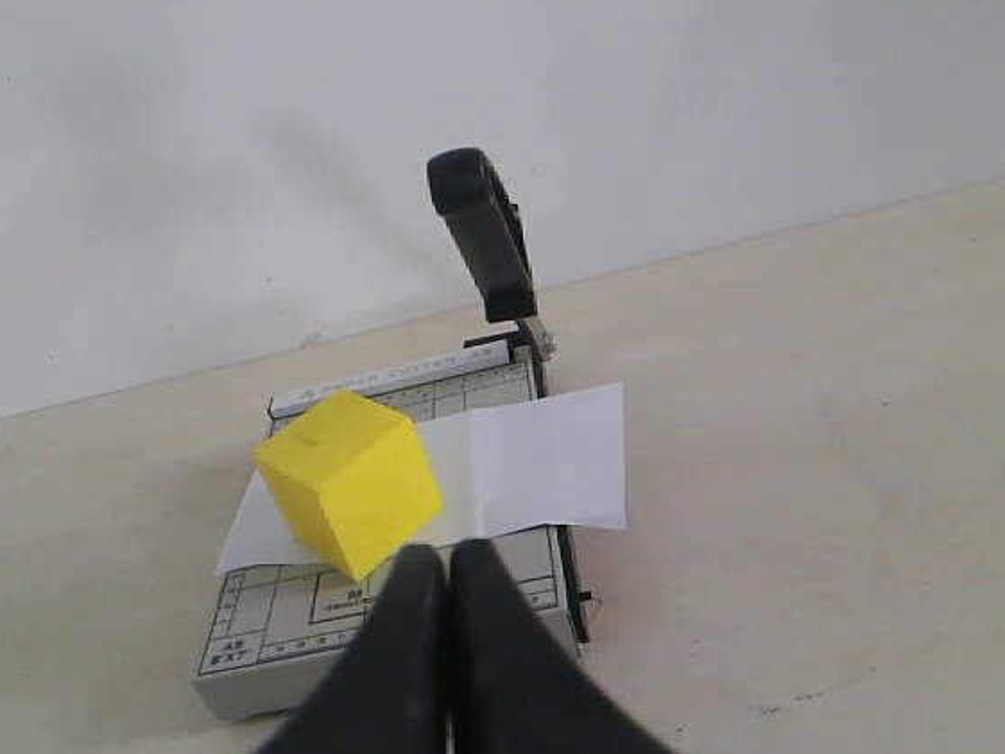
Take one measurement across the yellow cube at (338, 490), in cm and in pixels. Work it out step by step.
Real size ≈ 7.9 cm
Endpoints: (290, 525), (418, 436)
Size in the image = √((418 − 290)² + (525 − 436)²) = 156 px
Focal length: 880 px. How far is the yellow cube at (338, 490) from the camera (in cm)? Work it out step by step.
Depth = focal length × real size / size in the image = 880 × 7.9 / 156 = 44.6 cm
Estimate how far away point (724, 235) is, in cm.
66.0
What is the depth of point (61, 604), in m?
0.544
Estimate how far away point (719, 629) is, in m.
0.393
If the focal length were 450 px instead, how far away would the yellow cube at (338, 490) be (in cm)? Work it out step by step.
Depth = focal length × real size / size in the image = 450 × 7.9 / 156 = 22.8 cm
